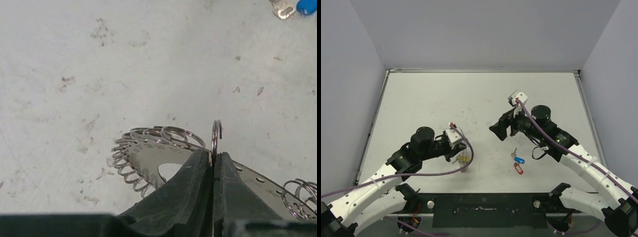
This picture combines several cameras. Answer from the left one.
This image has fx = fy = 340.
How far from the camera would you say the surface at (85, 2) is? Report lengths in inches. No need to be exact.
17

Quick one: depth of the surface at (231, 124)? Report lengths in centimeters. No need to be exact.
33

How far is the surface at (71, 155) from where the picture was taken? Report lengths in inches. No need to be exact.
14

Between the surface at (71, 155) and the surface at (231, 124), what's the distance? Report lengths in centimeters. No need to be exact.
16

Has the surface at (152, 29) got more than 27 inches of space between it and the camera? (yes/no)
no

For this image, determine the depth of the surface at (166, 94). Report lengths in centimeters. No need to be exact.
36

